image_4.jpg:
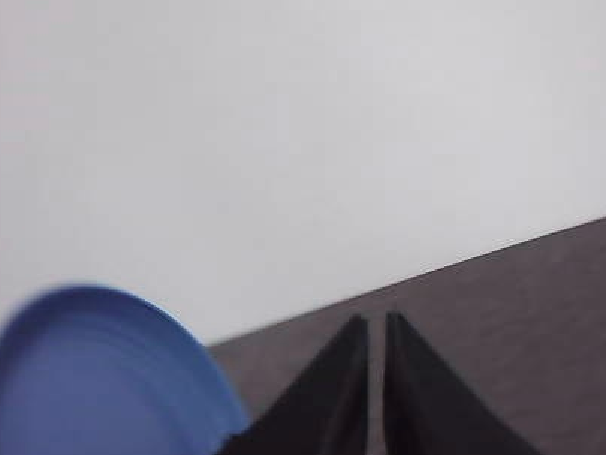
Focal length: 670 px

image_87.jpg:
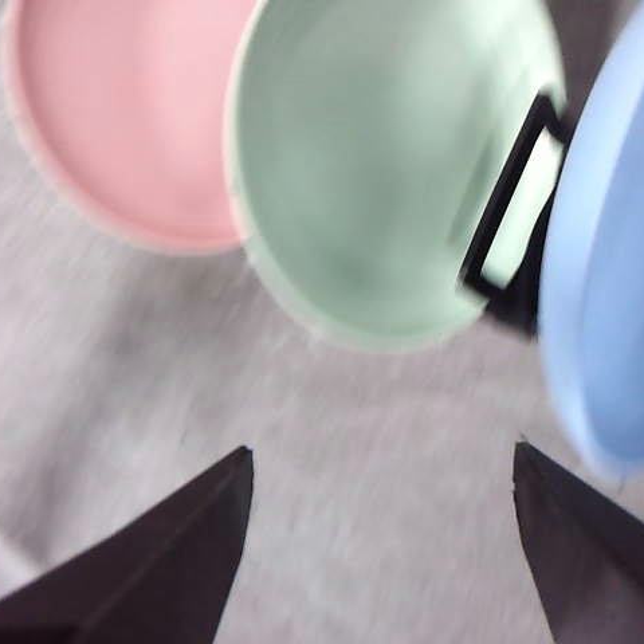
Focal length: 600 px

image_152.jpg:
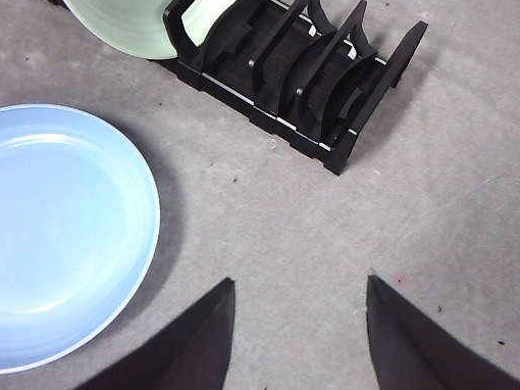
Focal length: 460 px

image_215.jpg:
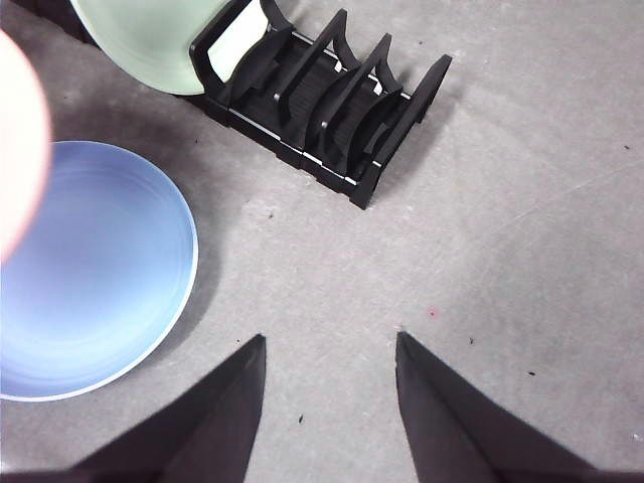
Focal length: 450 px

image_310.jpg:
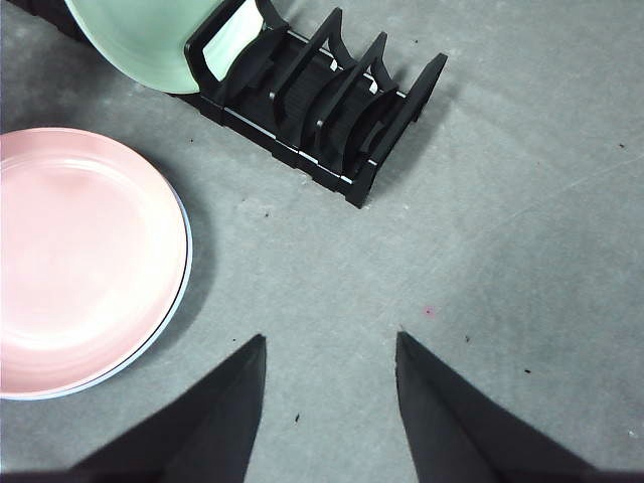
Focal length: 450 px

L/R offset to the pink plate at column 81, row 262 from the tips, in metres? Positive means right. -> -0.196
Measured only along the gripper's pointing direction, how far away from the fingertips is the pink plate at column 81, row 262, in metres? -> 0.225
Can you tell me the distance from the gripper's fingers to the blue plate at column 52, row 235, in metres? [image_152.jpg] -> 0.297
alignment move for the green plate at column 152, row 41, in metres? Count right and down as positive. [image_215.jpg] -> (-0.140, -0.088)
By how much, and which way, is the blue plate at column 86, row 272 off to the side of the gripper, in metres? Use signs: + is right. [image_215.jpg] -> -0.193
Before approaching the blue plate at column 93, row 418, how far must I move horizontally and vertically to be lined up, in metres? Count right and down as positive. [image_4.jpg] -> (-0.153, 0.186)
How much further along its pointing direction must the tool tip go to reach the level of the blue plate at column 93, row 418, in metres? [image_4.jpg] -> 0.194
